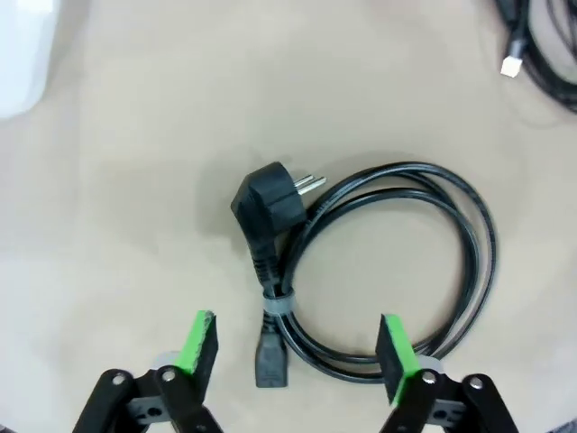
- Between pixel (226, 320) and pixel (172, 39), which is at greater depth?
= pixel (226, 320)
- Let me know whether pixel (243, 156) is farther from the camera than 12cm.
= yep
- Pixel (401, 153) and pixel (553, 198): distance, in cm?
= 14.8
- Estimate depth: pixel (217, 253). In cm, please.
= 21.0
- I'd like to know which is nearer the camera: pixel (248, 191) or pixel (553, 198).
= pixel (248, 191)
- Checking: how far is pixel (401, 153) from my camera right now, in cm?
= 19.6
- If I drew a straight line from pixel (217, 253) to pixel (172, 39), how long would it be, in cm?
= 14.3
